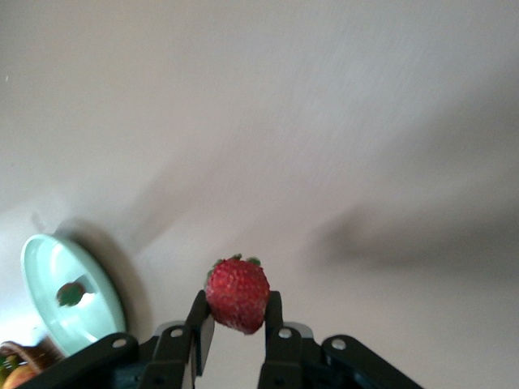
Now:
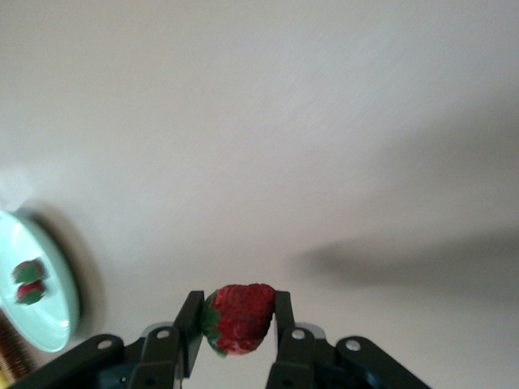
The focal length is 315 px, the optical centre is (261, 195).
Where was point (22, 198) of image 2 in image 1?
[58, 219]
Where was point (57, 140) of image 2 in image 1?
[88, 153]
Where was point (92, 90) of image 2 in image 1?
[118, 94]
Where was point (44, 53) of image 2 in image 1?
[69, 68]
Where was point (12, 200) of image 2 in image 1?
[49, 223]
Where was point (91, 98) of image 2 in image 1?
[118, 102]
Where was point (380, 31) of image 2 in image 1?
out of view
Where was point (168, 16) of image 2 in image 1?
out of view
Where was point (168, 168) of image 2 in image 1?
[204, 158]
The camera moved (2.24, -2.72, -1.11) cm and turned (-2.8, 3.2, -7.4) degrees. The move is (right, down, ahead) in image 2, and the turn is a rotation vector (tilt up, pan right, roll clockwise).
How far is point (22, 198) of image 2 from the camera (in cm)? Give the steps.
Same point in image 1: (58, 219)
Lens distortion: small
Without the rotation = (58, 219) rotated by (2.8, -3.2, 7.4) degrees = (32, 176)
Disparity in y = 176 - 198 = -22 px
Pixels from centre = 176 - 195 = -19 px
Depth = (focal length × move down - pixels from centre × move ahead) / disparity = (315 × (-2.72) - (-19) × (-1.11)) / (-22) = (-856.8 - 21.09) / (-22) = -877.89 / (-22) = 39.9 cm
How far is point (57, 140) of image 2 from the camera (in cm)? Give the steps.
Same point in image 1: (88, 153)
Lens distortion: small
Without the rotation = (88, 153) rotated by (2.8, -3.2, 7.4) degrees = (71, 111)
Disparity in y = 111 - 140 = -29 px
Pixels from centre = 111 - 195 = -84 px
Depth = (focal length × move down - pixels from centre × move ahead) / disparity = (315 × (-2.72) - (-84) × (-1.11)) / (-29) = (-856.8 - 93.24) / (-29) = -950.04 / (-29) = 32.8 cm
